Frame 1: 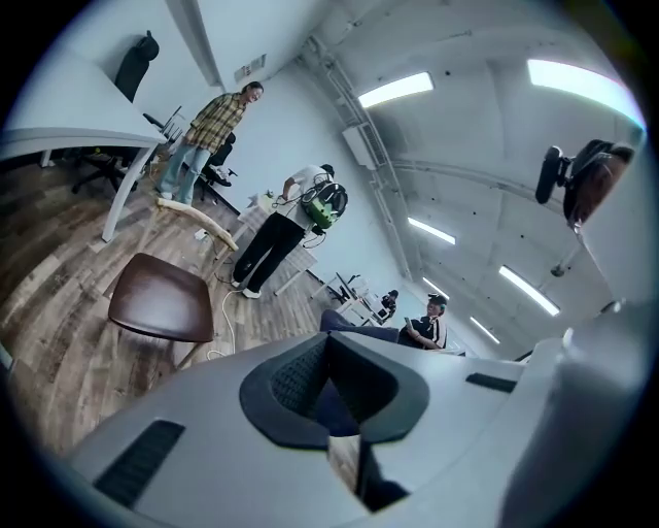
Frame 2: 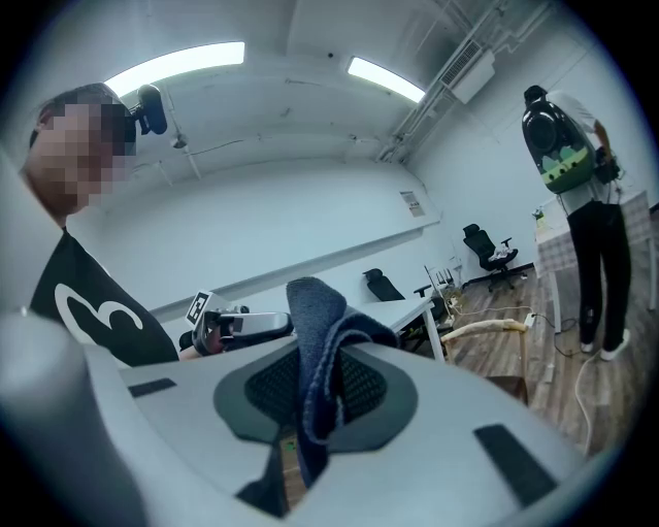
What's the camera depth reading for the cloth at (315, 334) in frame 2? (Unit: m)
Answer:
Roughly 0.08 m from the viewpoint.
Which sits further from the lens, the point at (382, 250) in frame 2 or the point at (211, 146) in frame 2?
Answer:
The point at (382, 250) in frame 2, I'd say.
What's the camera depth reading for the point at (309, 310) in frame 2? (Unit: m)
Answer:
Estimated at 0.09 m.
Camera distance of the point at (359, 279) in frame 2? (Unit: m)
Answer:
Roughly 2.01 m from the viewpoint.
